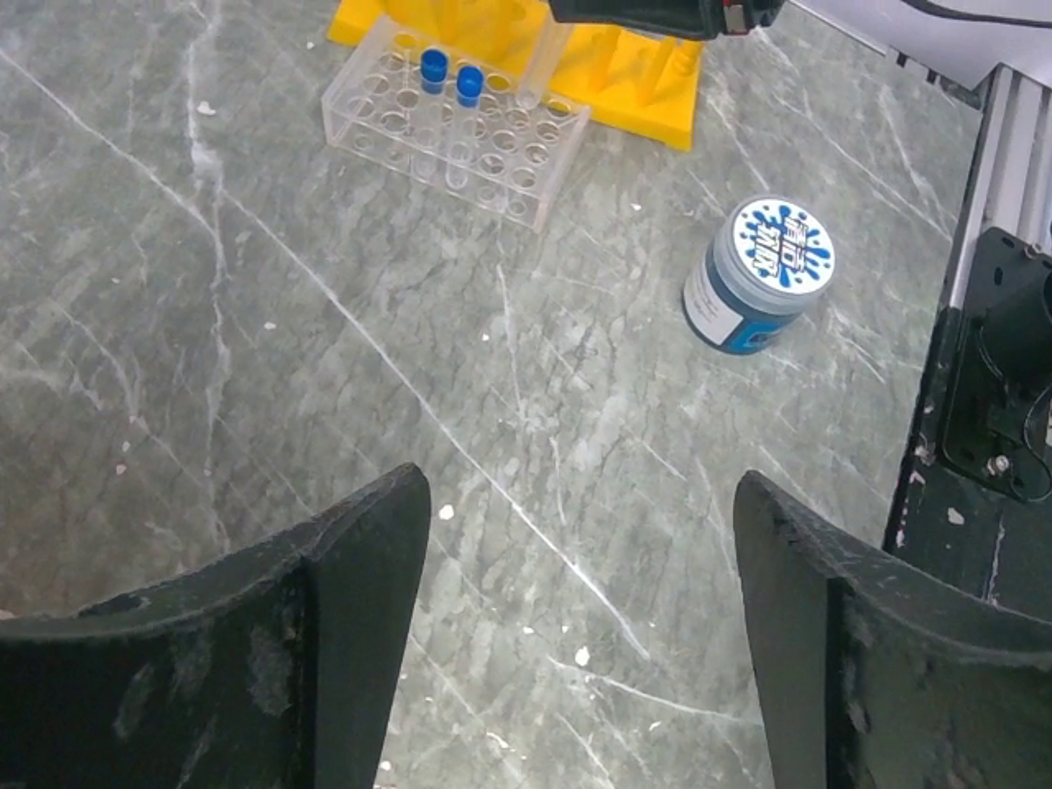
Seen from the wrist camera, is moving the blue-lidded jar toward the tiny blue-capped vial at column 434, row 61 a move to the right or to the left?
left

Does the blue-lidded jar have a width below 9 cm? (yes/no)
yes

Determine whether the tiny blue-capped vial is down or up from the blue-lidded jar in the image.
up

